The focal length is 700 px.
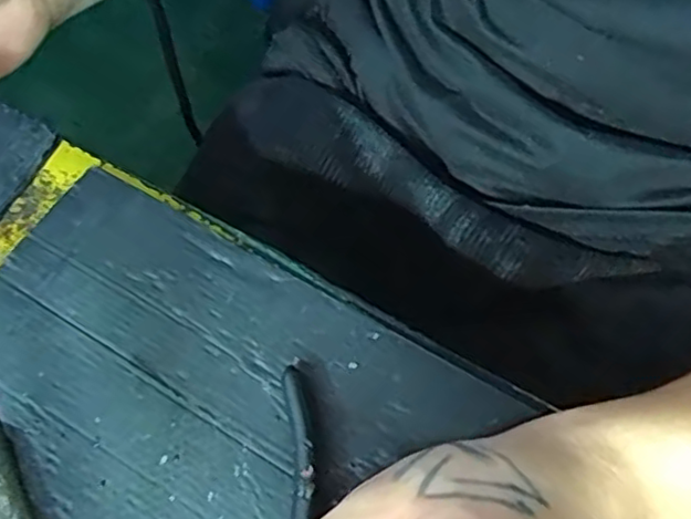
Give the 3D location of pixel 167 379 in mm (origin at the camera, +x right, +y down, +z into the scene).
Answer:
(-69, 46, 267)

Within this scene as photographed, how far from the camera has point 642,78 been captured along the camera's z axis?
12.89 inches

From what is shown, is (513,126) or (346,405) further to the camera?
(513,126)

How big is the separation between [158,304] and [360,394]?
88mm

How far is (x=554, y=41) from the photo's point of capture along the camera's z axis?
32.6cm

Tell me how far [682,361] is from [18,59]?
1.037 feet

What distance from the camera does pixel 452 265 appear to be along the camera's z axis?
1.239ft

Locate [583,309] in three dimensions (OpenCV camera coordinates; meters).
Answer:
(0.117, 0.025, 0.363)

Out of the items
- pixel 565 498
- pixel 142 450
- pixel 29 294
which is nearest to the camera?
pixel 565 498

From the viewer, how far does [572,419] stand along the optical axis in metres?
0.222

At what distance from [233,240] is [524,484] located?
0.156 metres

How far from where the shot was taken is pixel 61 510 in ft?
0.804

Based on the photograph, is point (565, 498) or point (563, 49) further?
point (563, 49)

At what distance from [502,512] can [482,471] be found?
0.054ft

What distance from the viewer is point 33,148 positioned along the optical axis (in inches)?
12.30

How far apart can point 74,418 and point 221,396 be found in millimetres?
56

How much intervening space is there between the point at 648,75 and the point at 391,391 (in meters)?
0.183

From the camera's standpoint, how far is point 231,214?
1.308ft

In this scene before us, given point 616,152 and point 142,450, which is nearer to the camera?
point 142,450

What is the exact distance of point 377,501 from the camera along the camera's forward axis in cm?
19.4

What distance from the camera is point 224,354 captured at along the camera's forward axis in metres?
0.272

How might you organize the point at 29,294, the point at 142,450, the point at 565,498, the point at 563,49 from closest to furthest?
the point at 565,498 < the point at 142,450 < the point at 29,294 < the point at 563,49

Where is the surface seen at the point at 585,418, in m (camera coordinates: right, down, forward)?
(0.072, 0.049, 0.223)
